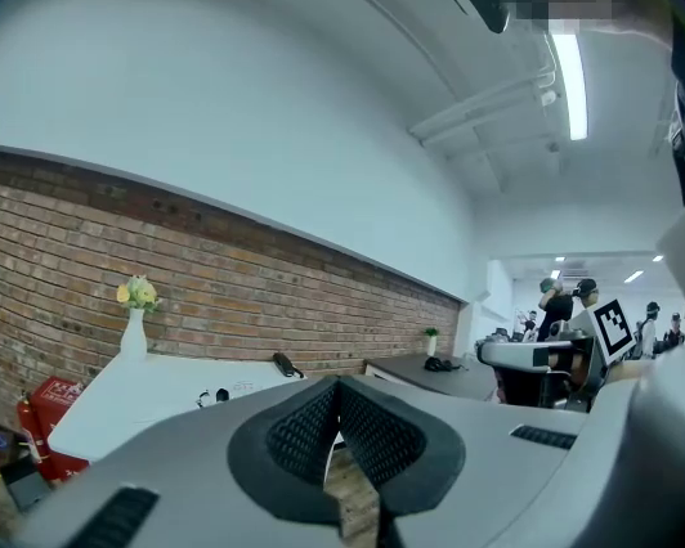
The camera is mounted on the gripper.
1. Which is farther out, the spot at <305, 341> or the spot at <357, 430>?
spot at <305, 341>
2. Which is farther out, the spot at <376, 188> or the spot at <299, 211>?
spot at <376, 188>
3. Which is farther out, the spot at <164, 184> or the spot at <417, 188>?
spot at <417, 188>
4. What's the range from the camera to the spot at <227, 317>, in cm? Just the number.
77.1
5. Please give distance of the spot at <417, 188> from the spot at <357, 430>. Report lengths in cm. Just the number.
180.7
